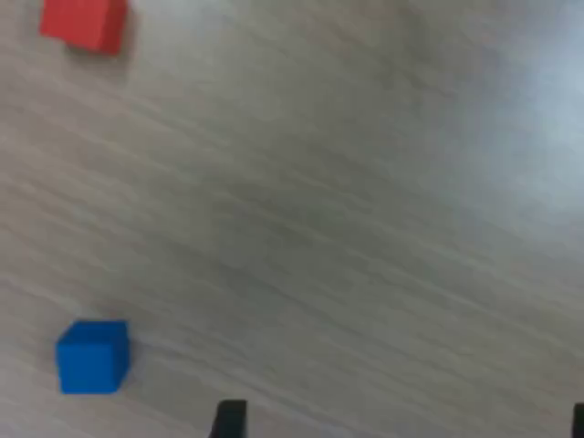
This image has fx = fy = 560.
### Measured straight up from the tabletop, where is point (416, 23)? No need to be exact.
It's 0 centimeters up.

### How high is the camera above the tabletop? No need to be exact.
It's 26 centimeters up.

